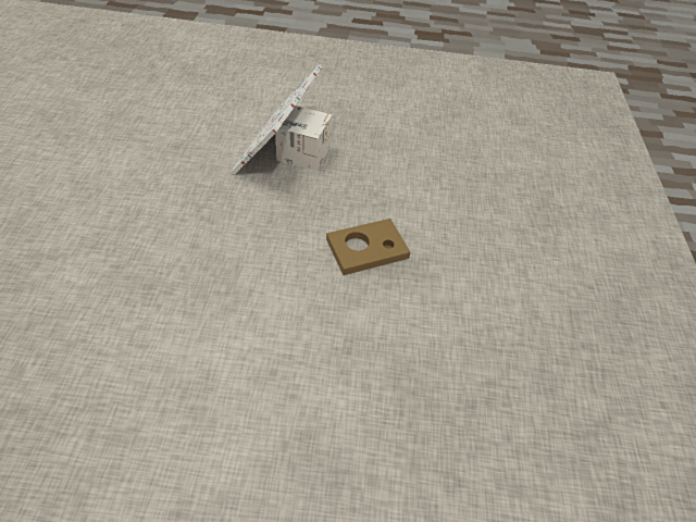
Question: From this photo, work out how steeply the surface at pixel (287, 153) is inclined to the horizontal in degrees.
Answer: 90

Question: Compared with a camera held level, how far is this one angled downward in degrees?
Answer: 50

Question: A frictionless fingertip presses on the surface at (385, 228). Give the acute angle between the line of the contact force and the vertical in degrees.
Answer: 0

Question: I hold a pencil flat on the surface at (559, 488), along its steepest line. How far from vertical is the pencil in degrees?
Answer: 90

